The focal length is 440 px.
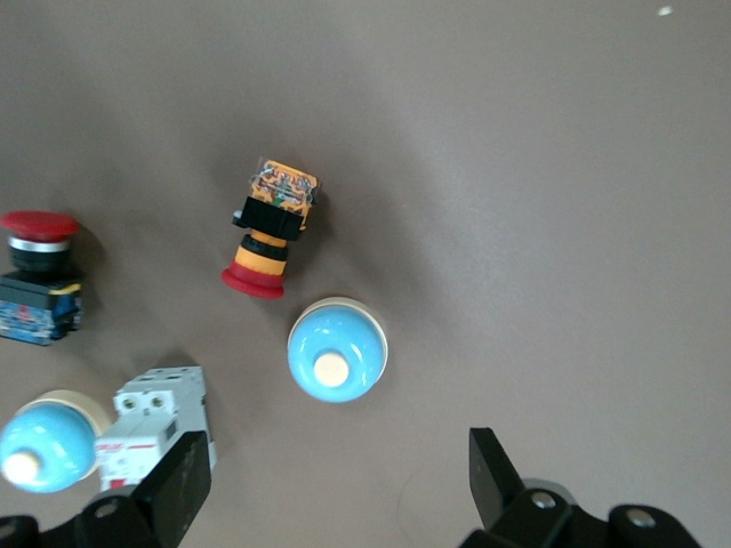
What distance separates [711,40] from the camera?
24.5 centimetres

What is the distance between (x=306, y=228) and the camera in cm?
27.6

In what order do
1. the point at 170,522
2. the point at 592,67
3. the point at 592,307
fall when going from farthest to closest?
the point at 592,307, the point at 592,67, the point at 170,522

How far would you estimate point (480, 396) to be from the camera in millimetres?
292

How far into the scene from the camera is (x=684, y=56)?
247 mm

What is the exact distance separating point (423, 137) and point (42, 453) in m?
0.307

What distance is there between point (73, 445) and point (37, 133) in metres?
0.200

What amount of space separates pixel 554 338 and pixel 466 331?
56 mm

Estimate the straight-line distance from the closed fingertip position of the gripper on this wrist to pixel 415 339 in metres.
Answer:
0.131

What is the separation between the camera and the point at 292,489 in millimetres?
312

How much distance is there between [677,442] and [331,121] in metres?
0.306

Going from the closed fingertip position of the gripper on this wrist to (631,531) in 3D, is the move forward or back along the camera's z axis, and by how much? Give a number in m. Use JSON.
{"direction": "back", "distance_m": 0.072}

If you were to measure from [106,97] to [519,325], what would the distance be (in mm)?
292

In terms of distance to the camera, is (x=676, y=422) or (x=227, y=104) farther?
(x=676, y=422)

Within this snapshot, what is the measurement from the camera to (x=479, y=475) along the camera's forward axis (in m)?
0.134

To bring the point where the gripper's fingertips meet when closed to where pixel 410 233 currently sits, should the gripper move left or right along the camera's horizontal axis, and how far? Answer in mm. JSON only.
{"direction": "right", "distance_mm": 37}

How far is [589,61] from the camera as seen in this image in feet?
0.820

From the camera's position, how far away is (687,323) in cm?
27.6

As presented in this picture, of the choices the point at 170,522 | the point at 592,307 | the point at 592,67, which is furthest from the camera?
the point at 592,307

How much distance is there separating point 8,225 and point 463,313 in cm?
27.4

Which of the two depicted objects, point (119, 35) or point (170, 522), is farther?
point (119, 35)

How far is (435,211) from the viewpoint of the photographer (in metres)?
0.270

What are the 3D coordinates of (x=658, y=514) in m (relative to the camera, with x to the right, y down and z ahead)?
(0.063, 0.052, 0.095)

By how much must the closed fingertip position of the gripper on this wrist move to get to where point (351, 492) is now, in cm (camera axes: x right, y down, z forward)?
(-0.1, 9.3, 14.6)

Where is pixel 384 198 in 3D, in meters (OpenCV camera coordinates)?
(0.010, -0.048, 0.270)

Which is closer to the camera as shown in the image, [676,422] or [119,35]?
[119,35]

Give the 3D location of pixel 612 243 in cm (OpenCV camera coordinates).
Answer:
(15.0, -2.0, 26.9)
